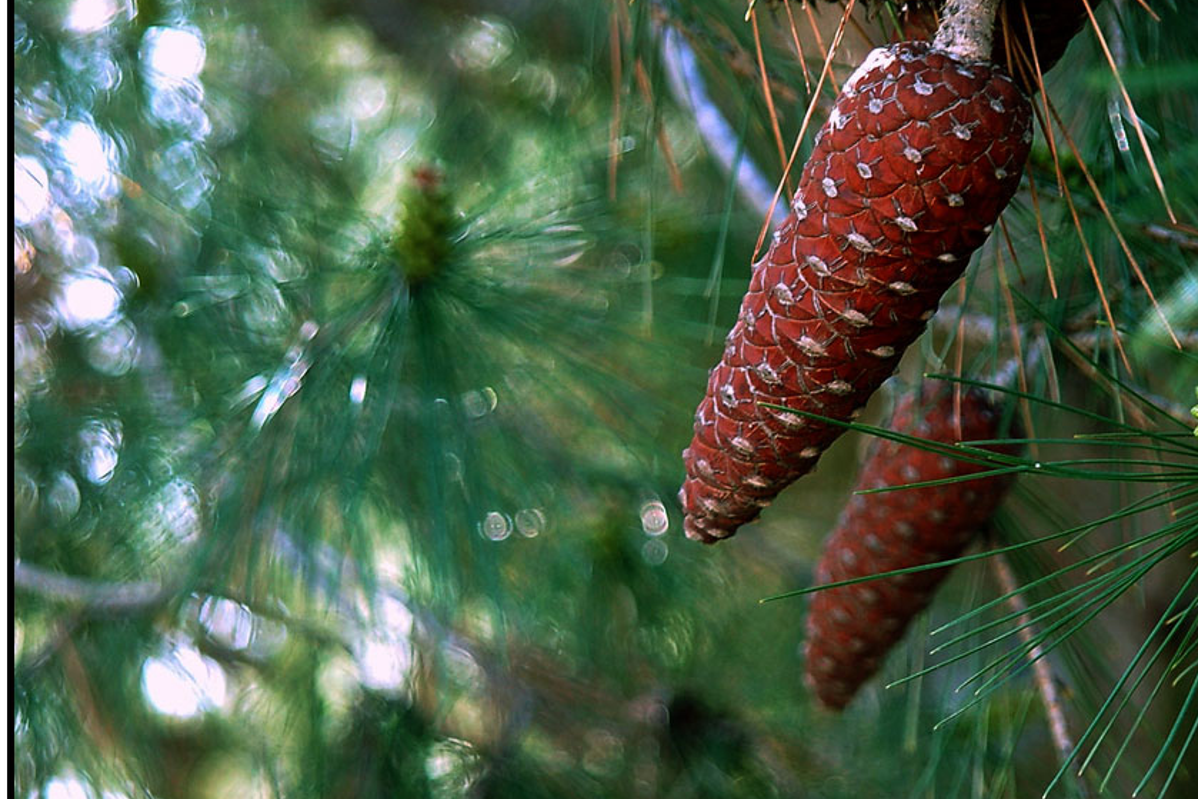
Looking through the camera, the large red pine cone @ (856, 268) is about 11 in away.
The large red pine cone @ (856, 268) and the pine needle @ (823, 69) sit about 3 in from each other.
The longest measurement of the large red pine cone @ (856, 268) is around 4 in.
